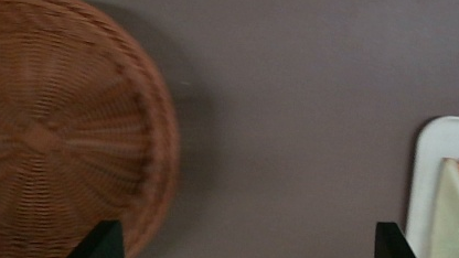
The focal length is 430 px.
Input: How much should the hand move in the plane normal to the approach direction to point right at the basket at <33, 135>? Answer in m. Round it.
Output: Move 0.24 meters left and 0.04 meters down.
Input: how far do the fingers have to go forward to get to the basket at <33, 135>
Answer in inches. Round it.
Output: Around 10 inches forward.
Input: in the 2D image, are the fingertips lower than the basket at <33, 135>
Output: Yes.
